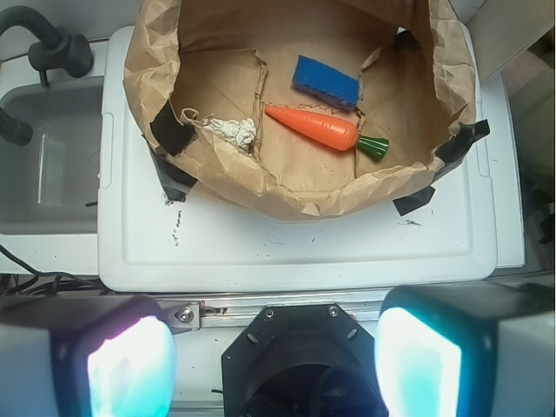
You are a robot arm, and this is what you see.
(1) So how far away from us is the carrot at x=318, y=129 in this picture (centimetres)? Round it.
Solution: Estimated at 28 centimetres.
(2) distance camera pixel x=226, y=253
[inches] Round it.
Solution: Looks like 11 inches.
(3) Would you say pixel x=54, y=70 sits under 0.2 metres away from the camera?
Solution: Nope
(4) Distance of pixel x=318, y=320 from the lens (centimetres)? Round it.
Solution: It's roughly 27 centimetres from the lens.
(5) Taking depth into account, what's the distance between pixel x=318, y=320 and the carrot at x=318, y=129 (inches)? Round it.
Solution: Straight line: 7 inches.
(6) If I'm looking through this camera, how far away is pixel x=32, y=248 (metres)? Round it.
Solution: That's 0.31 metres.
